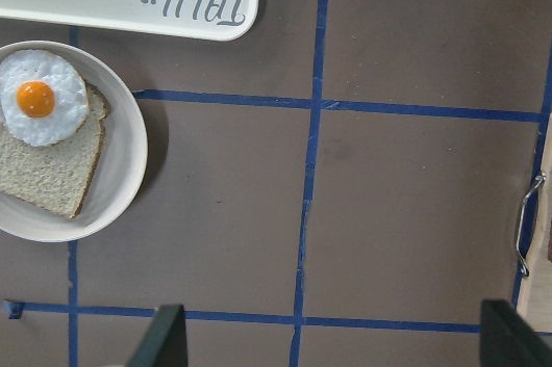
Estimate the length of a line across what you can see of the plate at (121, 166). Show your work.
Actual size ≈ 19.8 cm
Edge pixels: (53, 42), (53, 241)
Size in the image = 241 − 42 = 199 px
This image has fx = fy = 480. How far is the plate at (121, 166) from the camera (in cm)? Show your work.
Depth = focal length × actual size ÷ size in the image = 480 × 19.8 ÷ 199 = 47.8 cm
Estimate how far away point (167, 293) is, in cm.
52.5
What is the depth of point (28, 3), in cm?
47.4
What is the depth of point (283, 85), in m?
0.490
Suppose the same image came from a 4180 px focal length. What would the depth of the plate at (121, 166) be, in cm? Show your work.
Depth = focal length × actual size ÷ size in the image = 4180 × 19.8 ÷ 199 = 415.9 cm
